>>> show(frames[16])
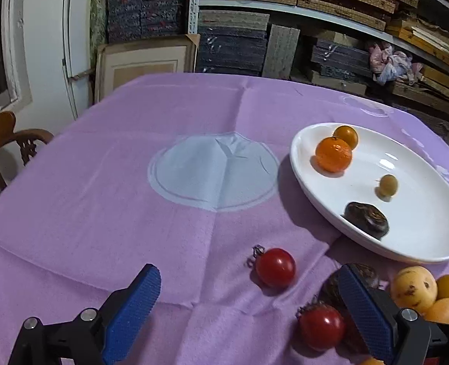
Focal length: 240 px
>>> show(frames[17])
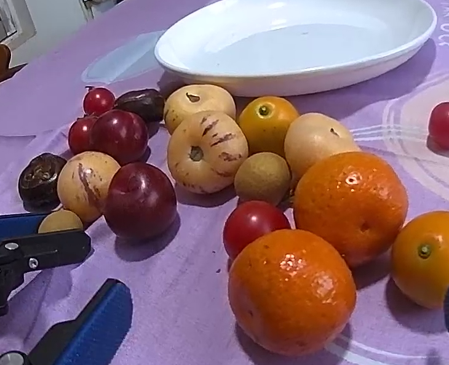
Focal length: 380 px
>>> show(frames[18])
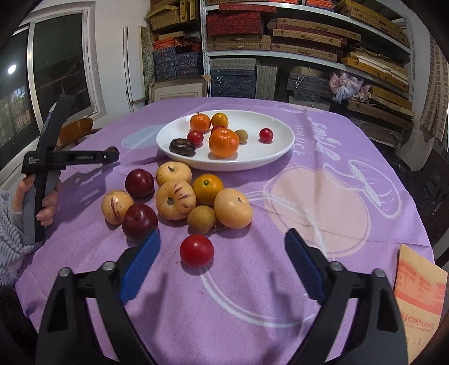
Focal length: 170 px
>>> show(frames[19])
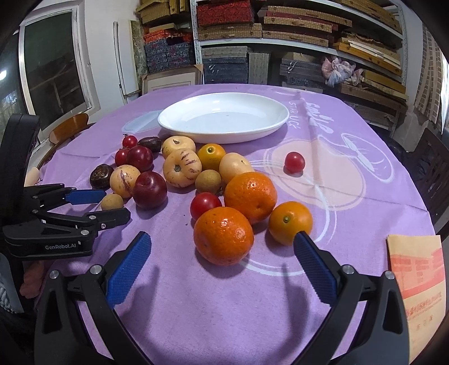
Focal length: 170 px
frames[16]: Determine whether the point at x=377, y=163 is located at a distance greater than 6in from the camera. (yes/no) yes
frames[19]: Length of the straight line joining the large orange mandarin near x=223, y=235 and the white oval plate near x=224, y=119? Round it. 11in
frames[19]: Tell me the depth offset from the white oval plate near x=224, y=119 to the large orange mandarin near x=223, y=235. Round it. -9in
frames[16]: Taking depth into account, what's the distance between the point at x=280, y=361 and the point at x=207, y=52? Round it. 56in
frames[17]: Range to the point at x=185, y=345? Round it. 6in
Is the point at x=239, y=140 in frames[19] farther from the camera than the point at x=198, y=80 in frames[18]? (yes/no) no
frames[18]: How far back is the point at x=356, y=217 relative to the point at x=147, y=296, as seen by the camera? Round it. 2in
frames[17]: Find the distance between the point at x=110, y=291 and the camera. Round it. 4in
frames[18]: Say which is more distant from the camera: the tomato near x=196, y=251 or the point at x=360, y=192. the point at x=360, y=192
